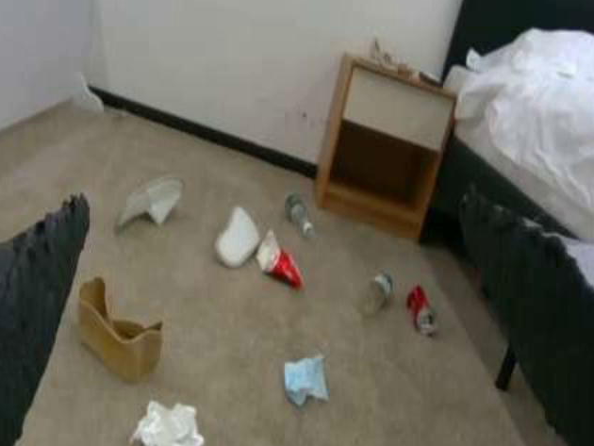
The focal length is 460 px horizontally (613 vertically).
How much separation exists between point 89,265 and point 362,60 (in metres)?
1.105

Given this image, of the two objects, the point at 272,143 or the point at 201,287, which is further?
the point at 272,143

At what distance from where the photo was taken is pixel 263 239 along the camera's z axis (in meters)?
1.404

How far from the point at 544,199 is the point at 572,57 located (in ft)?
2.057

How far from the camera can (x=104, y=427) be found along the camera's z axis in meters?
0.684

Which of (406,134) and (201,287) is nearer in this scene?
(201,287)

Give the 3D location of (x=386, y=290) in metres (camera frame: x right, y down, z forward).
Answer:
(0.242, 0.141, 1.304)

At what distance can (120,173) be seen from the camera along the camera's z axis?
1.453 m

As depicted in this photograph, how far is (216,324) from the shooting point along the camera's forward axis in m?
0.990

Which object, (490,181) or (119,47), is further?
(119,47)

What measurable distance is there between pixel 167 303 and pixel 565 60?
54.38 inches

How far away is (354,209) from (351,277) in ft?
1.474

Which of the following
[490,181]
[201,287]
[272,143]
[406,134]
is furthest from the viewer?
[272,143]

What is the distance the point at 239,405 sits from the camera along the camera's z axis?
82.8cm

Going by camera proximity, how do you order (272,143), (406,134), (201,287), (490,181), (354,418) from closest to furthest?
(354,418), (201,287), (490,181), (406,134), (272,143)

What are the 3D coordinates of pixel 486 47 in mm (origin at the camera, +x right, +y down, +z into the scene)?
(741, -523, 1900)

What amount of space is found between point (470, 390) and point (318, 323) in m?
0.369

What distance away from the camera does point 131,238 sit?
116.1 centimetres

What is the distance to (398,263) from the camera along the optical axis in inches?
62.10

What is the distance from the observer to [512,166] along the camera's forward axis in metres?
1.302

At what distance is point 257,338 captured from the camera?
1.005 meters

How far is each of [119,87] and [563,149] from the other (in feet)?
5.512

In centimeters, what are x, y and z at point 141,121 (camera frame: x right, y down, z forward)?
(-68.5, -33.7, 194.5)
